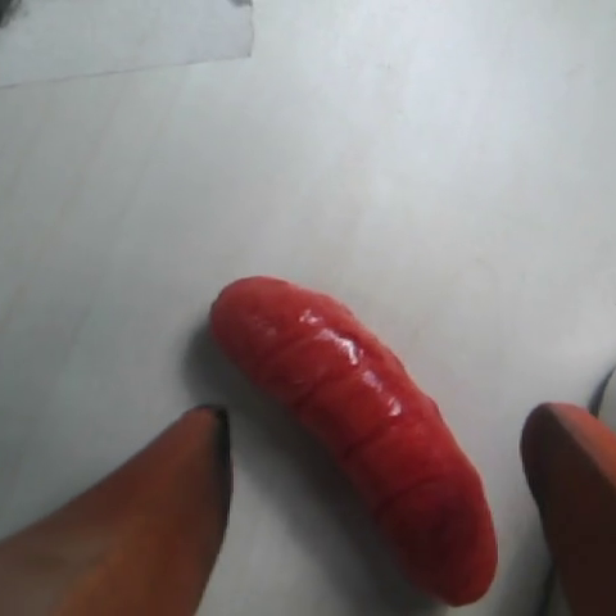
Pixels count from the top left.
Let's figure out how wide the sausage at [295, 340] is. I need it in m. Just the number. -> 0.025
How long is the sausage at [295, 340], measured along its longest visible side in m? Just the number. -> 0.090
